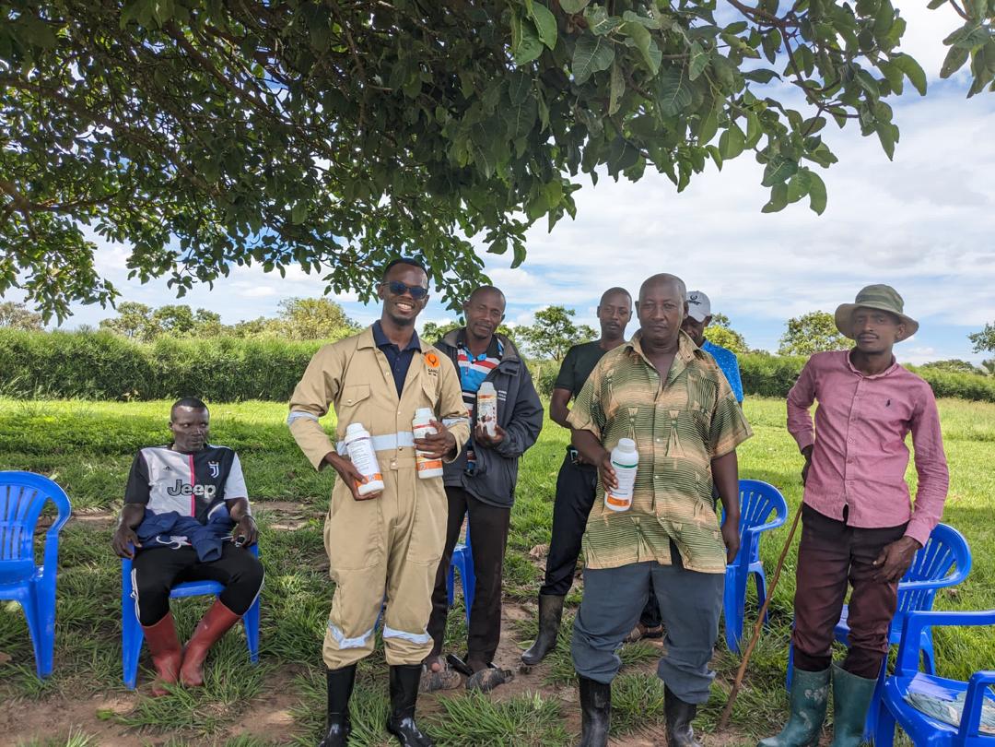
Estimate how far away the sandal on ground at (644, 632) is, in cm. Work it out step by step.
Endpoints: (625, 637), (663, 631)
Physical size: about 25.7 cm
Apparent size = sqrt((663 - 625)^2 + (637 - 631)^2) = 38 px
Focal length: about 680 px
Depth = focal length * physical size / apparent size = 680 * 25.7 / 38 = 459.9 cm
